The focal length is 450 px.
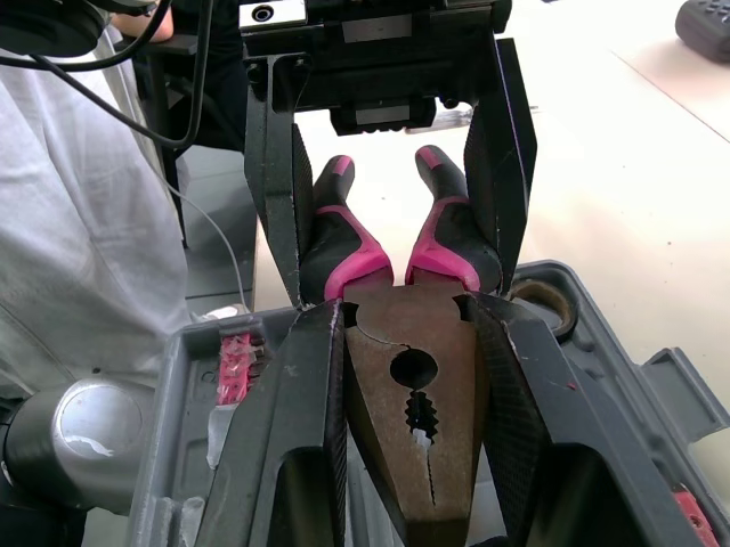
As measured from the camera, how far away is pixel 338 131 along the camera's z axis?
0.510 ft

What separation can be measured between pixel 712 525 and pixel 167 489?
239mm

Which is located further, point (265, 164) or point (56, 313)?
point (56, 313)

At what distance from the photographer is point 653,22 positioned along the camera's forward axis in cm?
52.1

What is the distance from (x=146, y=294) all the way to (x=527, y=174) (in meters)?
0.807

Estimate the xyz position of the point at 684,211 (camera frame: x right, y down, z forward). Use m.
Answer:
(0.222, -0.044, 0.308)

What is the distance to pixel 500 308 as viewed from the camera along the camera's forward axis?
0.272 feet

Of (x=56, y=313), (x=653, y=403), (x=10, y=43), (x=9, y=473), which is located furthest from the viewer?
(x=56, y=313)

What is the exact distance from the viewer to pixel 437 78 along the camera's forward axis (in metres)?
0.135

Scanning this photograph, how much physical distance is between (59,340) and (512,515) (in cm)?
77.2

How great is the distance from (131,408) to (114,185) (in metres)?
0.450

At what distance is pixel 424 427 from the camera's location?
0.232 ft

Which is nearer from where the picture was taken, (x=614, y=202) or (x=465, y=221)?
(x=465, y=221)

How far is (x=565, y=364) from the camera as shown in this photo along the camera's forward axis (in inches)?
2.63

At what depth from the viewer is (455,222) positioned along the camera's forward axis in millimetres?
119

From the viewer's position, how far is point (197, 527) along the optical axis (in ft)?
0.646

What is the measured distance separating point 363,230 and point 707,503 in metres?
0.181

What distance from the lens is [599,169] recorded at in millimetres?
350

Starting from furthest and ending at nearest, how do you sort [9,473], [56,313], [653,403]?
[56,313] > [9,473] > [653,403]

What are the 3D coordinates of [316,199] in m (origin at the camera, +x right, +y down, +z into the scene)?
(-0.016, -0.023, 0.136)

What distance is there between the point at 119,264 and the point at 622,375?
735 mm

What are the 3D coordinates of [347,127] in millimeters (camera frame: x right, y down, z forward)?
(-7, -51, 153)
